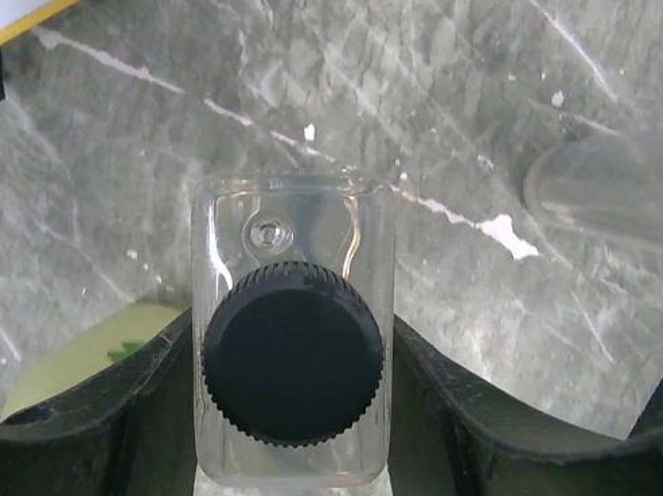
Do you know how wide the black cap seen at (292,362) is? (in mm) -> about 38 mm
